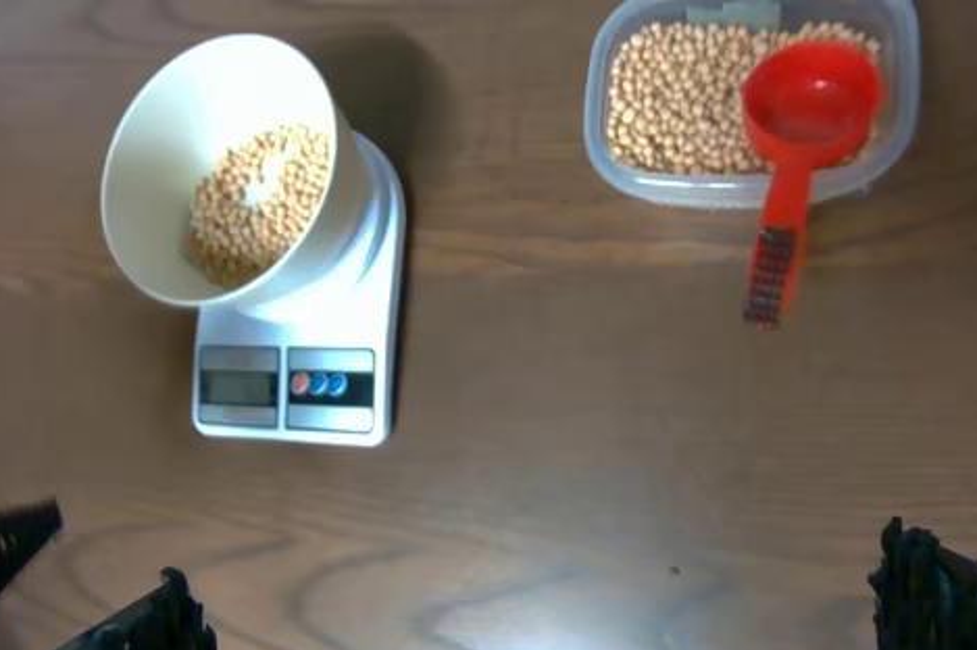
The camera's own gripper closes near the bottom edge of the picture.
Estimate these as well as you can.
### In which direction and by how much should the end effector translate sideways to align with the bowl at pixel column 238, row 86? Report lengths in cm. Roughly is fine. Answer in a sentence.
That's 18 centimeters left.

### To line the hand up with the scoop at pixel column 811, row 92, how far left or right, and how far up or down? Report lengths in cm. Roughly is fine. Answer in a sentence.
Correction is 15 centimeters right and 6 centimeters up.

### State whether the small white digital scale at pixel column 294, row 355 appears left or right of the gripper. Tell me briefly.
Hmm, left.

### need the TCP aimed at the bowl at pixel column 238, row 86, camera frame up or down? Tell me briefly.
Up, toward the bowl at pixel column 238, row 86.

